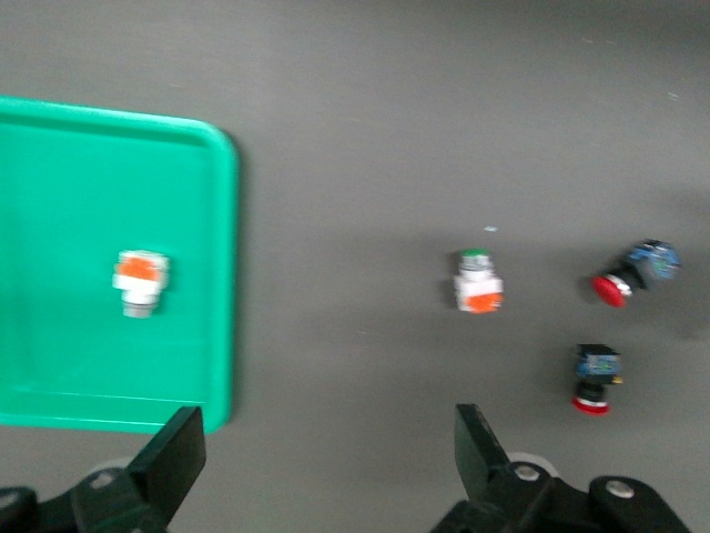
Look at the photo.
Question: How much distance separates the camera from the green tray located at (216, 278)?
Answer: Approximately 0.422 m.

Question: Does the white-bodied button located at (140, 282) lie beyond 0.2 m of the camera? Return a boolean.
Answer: True

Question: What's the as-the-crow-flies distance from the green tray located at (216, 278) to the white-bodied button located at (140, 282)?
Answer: Approximately 0.074 m.

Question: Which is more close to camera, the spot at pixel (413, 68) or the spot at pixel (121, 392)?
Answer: The spot at pixel (413, 68).

